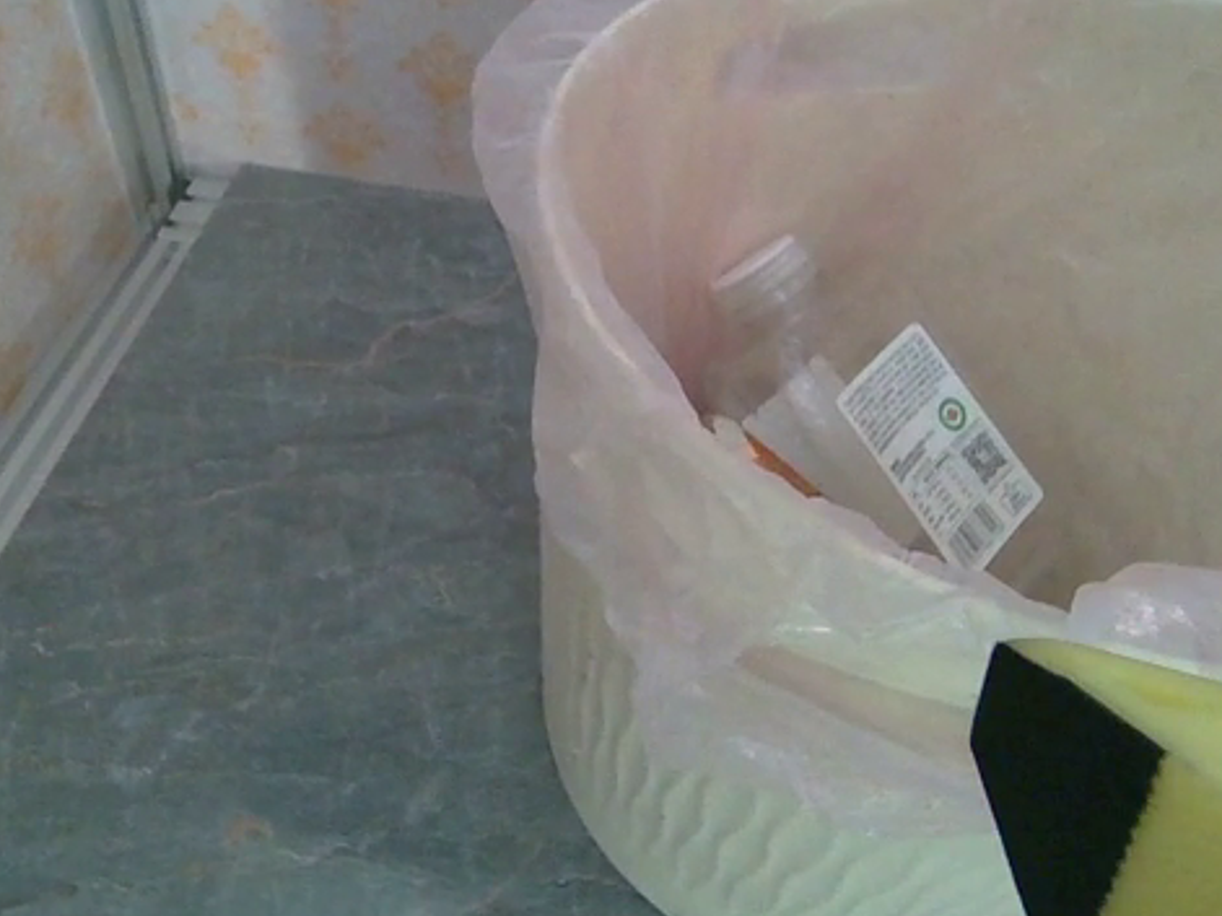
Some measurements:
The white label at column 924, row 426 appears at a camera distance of 384 mm.
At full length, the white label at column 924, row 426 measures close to 83 mm.
